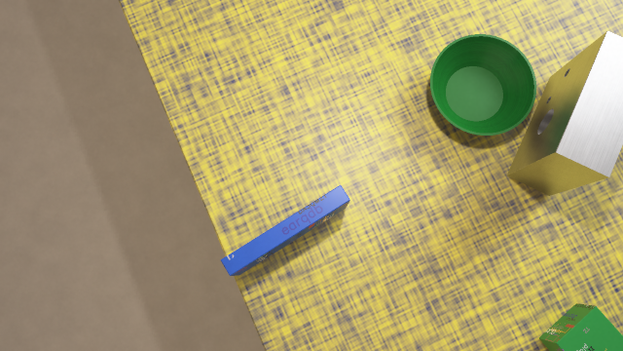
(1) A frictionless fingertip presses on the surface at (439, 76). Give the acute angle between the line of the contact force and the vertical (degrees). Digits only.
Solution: 55
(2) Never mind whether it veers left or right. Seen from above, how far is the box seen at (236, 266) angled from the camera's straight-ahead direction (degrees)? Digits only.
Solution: 58
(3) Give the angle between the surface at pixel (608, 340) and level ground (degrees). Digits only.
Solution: 0
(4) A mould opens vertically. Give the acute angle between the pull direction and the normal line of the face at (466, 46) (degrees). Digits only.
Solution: 56
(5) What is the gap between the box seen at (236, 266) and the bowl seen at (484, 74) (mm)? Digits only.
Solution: 147
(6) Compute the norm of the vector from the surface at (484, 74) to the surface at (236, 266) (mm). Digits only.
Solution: 377
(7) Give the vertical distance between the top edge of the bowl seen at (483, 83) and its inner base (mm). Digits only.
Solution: 33
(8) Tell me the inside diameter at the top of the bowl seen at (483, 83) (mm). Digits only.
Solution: 118
